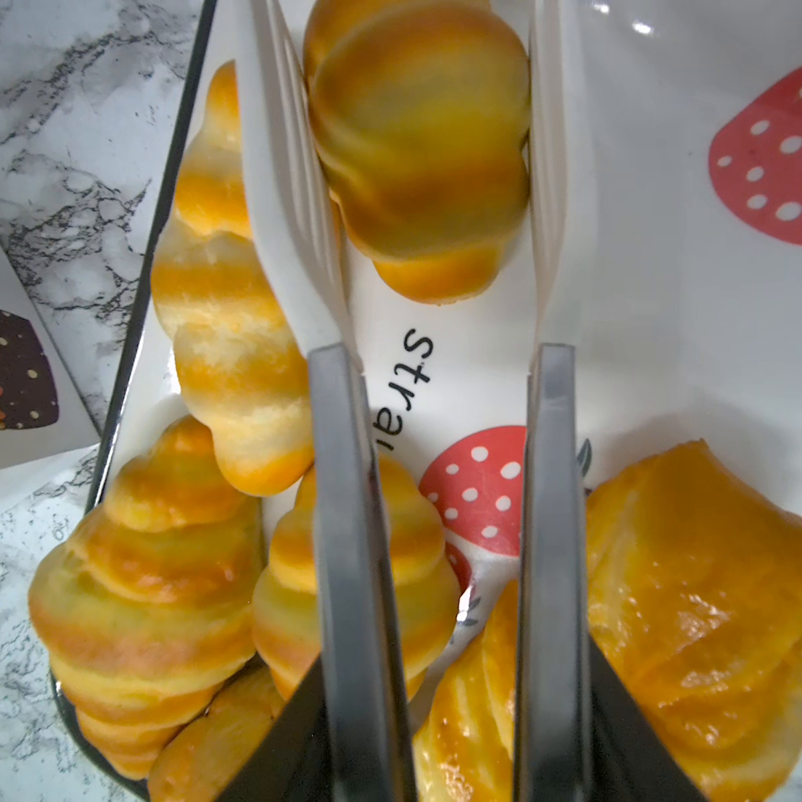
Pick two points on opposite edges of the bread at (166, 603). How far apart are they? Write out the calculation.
Physical size ≈ 7.4 cm
Endpoints: (78, 525), (239, 668)
Apparent size = √((239 - 78)² + (668 - 525)²) = 215 px
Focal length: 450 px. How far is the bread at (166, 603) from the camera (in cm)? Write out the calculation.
Depth = focal length × physical size / apparent size = 450 × 7.4 / 215 = 15.5 cm
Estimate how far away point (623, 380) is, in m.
0.15
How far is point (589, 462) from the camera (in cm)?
15.5
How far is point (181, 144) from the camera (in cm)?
15.6
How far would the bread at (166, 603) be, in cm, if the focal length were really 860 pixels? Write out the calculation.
Depth = focal length × physical size / apparent size = 860 × 7.4 / 215 = 29.6 cm
